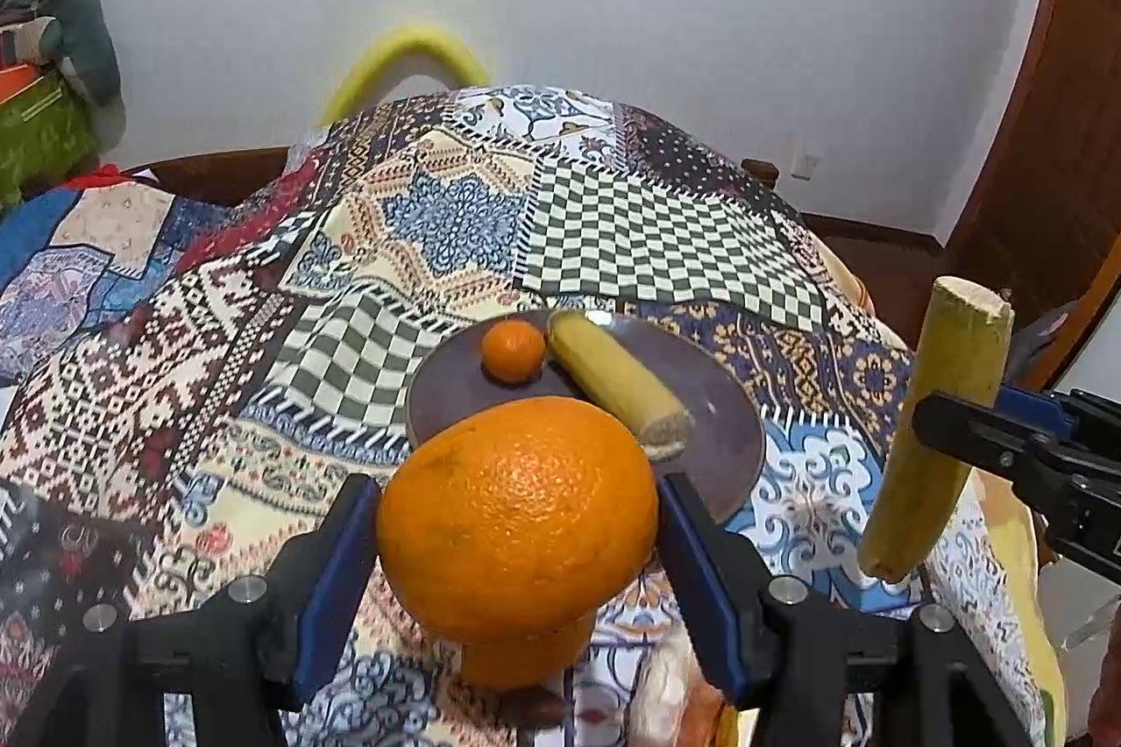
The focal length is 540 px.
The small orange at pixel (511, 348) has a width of 1.4 inches.
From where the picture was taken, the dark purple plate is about 10.4 inches away.
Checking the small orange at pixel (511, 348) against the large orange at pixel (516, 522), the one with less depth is the large orange.
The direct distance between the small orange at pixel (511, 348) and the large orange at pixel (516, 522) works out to 8.6 inches.
